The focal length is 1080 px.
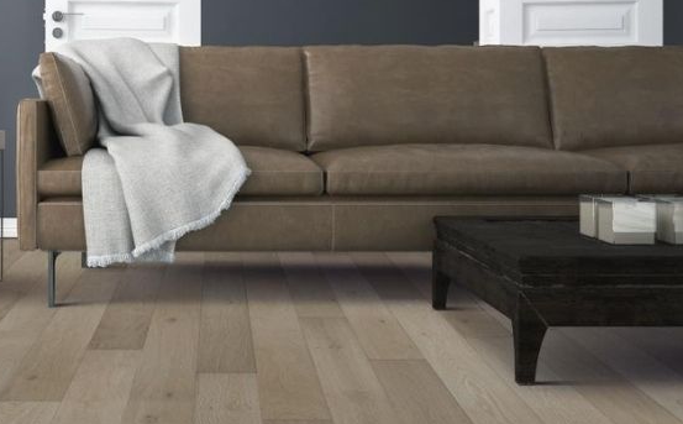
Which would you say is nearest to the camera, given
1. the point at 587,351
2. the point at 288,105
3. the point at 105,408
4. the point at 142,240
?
the point at 105,408

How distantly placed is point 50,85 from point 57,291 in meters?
0.68

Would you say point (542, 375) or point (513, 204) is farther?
point (513, 204)

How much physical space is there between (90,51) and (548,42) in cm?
226

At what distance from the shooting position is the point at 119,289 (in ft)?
11.7

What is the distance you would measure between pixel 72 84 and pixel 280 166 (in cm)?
72

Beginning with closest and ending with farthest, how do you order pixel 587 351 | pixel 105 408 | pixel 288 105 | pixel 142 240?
pixel 105 408 → pixel 587 351 → pixel 142 240 → pixel 288 105

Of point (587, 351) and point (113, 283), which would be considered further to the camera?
point (113, 283)

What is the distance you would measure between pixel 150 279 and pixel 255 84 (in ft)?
2.67

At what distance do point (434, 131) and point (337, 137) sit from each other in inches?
13.9

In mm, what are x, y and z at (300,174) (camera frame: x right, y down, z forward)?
(-126, -115, 3332)

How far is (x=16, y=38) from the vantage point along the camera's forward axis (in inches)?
201

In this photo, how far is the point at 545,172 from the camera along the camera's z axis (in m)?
3.39

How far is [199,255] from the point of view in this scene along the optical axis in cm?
455

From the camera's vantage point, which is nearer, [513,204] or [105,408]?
[105,408]

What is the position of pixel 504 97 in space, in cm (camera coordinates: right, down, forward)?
(60, -42, 400)

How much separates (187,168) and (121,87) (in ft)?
1.95

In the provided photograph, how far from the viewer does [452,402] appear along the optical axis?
216cm

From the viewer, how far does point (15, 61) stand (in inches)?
201

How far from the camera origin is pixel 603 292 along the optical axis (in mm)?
2378

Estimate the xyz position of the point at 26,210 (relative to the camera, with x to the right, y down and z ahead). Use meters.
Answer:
(-0.96, 0.00, 3.24)

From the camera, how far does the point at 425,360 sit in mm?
2547

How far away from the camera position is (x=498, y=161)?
11.2 feet
